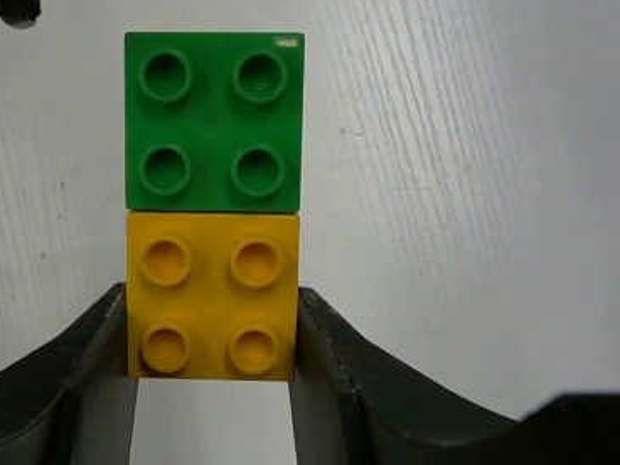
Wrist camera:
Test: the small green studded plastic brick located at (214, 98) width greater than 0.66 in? yes
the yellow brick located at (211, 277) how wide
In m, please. It measures about 0.031 m.
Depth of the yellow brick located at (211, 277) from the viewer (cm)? About 12.1 cm from the camera.
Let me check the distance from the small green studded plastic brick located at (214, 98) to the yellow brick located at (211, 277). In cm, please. 3.2 cm or so.
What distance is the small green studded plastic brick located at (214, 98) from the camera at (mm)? Depth: 116 mm.
